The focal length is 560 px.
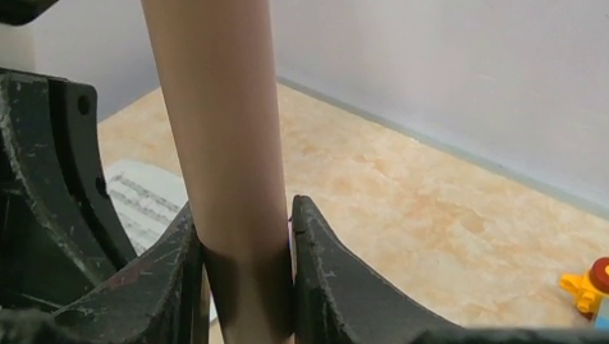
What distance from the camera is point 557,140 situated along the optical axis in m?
0.60

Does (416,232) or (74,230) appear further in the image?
(416,232)

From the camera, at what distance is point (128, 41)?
2.540 ft

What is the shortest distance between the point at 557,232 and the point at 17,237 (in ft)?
1.68

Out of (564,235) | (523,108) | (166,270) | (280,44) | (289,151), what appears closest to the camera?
(166,270)

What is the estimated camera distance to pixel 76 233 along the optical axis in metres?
0.18

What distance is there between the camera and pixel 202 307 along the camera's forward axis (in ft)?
0.36

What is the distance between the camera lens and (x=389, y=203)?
597 millimetres

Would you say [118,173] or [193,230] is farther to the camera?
[118,173]

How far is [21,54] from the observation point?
0.666 feet

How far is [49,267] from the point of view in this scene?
17.9cm

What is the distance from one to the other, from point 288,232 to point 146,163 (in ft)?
1.84

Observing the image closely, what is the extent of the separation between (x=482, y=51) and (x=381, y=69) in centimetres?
13.7

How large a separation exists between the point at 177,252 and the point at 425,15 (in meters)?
0.56

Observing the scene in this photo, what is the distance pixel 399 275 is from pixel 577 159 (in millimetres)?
236

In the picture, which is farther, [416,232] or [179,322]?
[416,232]

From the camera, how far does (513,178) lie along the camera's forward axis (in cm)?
62.8

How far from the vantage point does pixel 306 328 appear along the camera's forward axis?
0.353 feet

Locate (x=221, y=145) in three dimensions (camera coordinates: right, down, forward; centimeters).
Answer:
(-1.4, -0.5, 9.5)

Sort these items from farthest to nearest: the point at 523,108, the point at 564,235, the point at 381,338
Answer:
the point at 523,108, the point at 564,235, the point at 381,338

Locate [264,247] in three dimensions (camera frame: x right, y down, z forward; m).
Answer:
(-0.008, 0.015, 0.114)

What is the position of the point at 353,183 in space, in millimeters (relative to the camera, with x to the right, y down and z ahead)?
(54, 12, 621)

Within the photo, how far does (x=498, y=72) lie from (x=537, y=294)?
0.23 m
